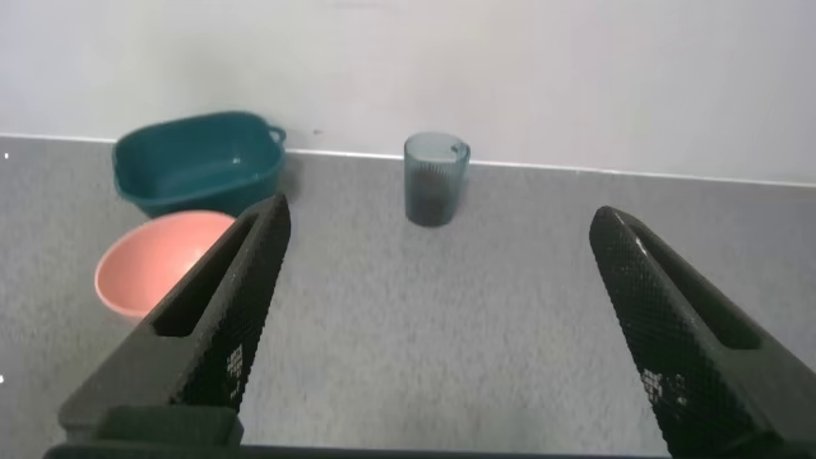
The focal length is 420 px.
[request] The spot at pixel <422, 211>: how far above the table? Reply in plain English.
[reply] It's 2.7 cm up.
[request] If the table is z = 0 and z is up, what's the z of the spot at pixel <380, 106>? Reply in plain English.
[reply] Its height is 9.5 cm.
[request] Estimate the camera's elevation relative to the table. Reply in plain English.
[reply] It's 37.4 cm up.
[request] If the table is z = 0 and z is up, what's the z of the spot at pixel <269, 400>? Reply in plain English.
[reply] It's 0.0 cm up.
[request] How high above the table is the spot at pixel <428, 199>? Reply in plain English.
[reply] It's 5.1 cm up.
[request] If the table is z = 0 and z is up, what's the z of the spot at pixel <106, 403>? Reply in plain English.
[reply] Its height is 31.1 cm.
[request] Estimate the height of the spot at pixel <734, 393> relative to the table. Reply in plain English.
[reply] It's 31.2 cm up.
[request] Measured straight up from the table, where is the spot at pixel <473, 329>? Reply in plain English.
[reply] It's 0.0 cm up.
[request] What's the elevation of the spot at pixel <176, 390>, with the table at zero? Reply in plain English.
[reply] It's 31.1 cm up.
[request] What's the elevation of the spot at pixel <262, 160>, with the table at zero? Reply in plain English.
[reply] It's 4.0 cm up.
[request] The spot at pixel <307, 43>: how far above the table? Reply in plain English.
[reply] Its height is 18.7 cm.
